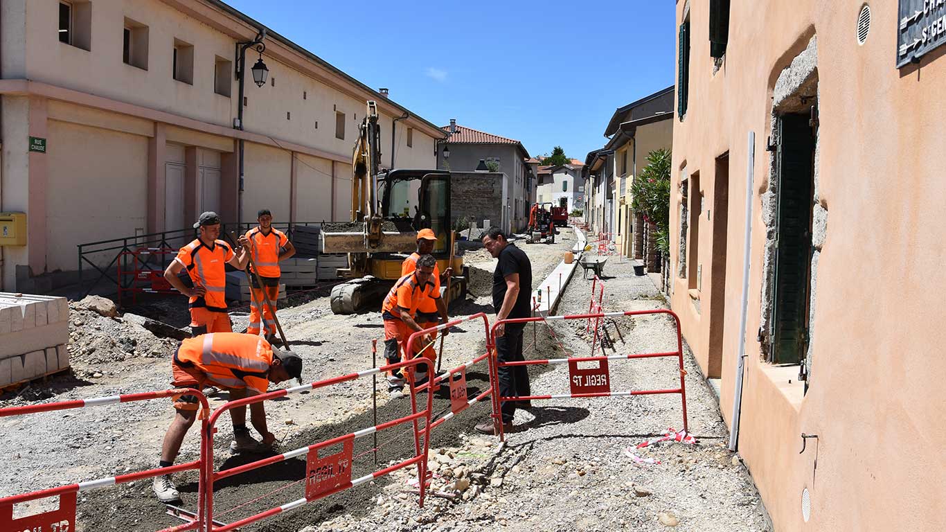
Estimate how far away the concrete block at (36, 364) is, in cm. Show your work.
Endpoints: (34, 351), (34, 379)
Physical span ~ 29.5 cm
Span in pixels = 379 - 351 = 28 px
Focal length ~ 760 px
Distance from the camera = focal length * physical span / span in pixels = 760 * 29.5 / 28 = 800.7 cm
